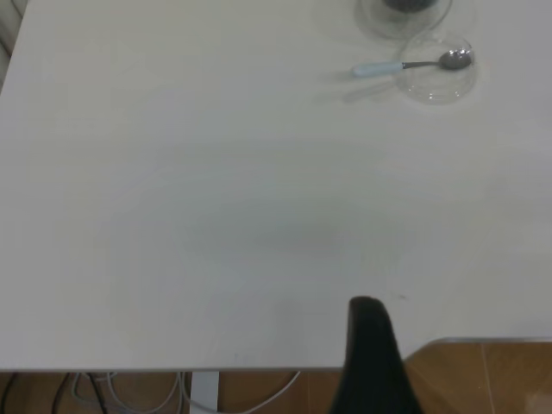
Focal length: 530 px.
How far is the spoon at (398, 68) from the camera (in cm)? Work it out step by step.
True size ≈ 12.9 cm
Edges: (354, 76), (472, 57)
Size in pixels = sqrt((472 - 354)^2 + (76 - 57)^2) = 120 px
Distance = focal length * true size / size in pixels = 530 * 12.9 / 120 = 57.0 cm
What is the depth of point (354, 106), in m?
0.554
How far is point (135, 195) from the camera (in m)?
0.511
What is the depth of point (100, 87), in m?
0.568
